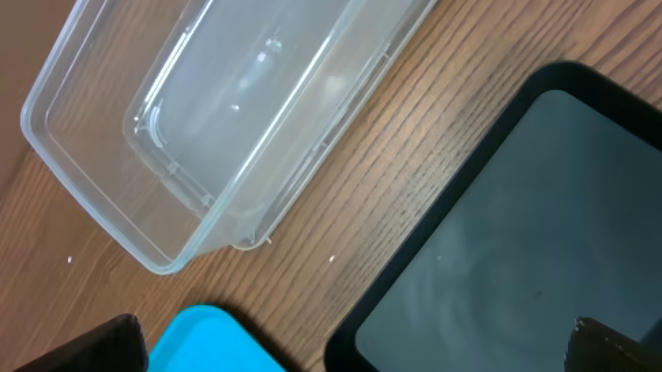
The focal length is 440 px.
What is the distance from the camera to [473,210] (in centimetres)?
31.2

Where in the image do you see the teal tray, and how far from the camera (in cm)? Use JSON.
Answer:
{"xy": [228, 371], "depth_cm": 39.6}

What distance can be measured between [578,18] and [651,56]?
2.06 inches

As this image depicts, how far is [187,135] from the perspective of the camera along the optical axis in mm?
409

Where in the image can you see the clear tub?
[248, 85]

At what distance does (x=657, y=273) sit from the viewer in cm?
27.0

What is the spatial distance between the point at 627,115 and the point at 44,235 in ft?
1.808

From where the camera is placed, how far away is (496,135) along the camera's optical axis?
30.5cm

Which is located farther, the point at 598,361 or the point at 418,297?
the point at 418,297

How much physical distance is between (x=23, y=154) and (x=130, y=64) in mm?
175

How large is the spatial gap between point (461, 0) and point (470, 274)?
7.87 inches

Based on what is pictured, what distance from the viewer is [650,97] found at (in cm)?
27.2

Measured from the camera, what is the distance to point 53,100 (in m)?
0.363

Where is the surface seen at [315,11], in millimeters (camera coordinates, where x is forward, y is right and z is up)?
(359, -12, 142)

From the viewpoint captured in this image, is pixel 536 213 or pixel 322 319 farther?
pixel 322 319

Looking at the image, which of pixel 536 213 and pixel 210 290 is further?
pixel 210 290

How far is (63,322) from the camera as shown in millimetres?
477

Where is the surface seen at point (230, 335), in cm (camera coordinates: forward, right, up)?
(39.4, -8.7, -13.1)

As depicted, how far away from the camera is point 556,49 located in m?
0.293
